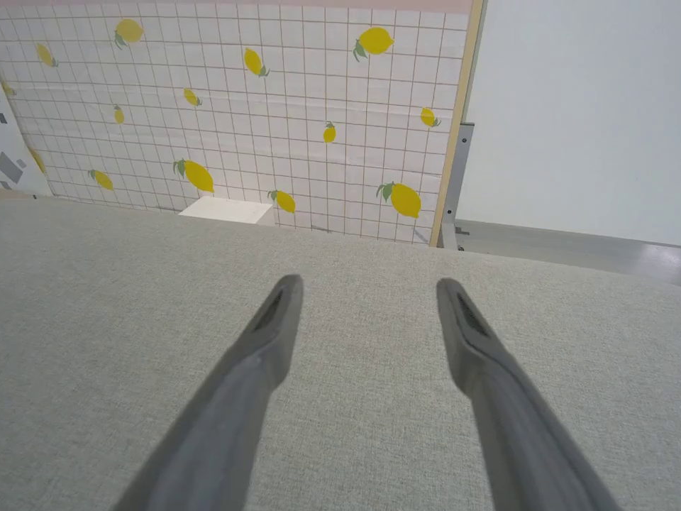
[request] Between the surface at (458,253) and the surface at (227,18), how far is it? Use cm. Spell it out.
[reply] Seventy-five centimetres
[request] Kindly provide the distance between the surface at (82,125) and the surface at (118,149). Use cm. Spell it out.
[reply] Eleven centimetres
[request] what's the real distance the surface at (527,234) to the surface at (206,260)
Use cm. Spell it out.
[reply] One hundred one centimetres
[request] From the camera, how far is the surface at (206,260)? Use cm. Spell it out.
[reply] Thirty-nine centimetres
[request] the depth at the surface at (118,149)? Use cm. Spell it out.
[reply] One hundred three centimetres
